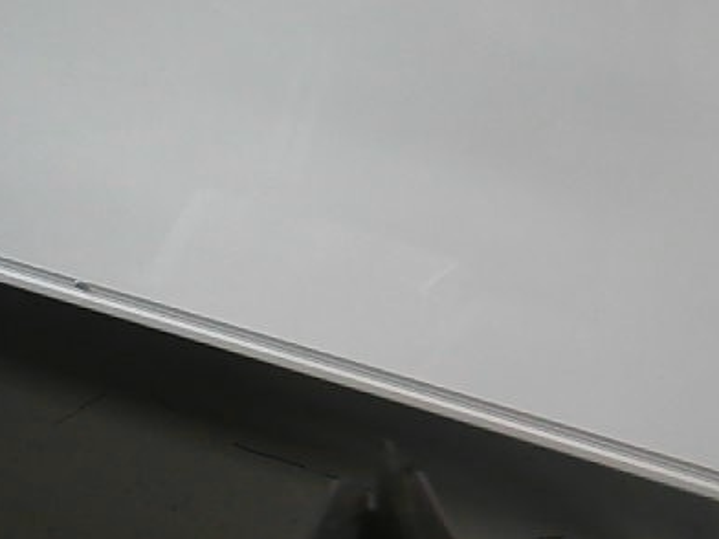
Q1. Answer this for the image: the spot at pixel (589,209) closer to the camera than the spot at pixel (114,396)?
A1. yep

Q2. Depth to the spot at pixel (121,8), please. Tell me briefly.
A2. Approximately 47.5 centimeters.

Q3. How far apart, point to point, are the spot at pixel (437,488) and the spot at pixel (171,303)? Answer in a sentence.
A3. I'd say 71.2 centimeters.

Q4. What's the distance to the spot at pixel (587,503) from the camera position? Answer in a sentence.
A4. I'd estimate 115.9 centimeters.

